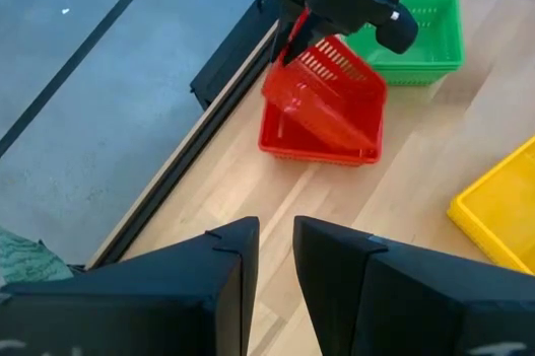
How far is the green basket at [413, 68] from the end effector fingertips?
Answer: Approximately 42 centimetres
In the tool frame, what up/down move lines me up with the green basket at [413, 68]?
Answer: Up by 4 centimetres
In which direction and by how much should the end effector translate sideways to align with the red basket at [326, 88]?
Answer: Right by 10 centimetres
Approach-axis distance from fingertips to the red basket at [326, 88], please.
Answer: Approximately 36 centimetres
